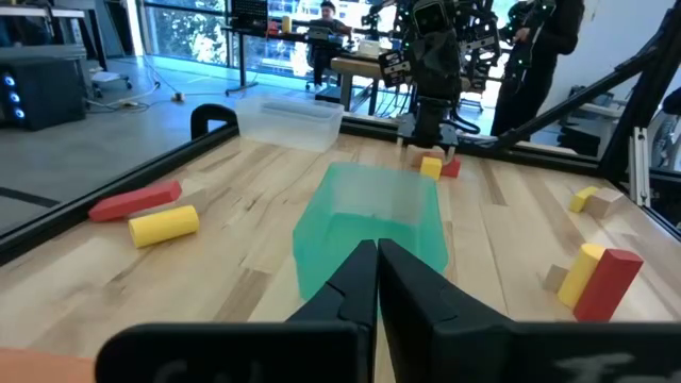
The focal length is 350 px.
Using a camera-centered coordinate system with x right, y up, z backward, where is the yellow cylinder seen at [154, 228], in millimetres?
(-188, -33, -341)
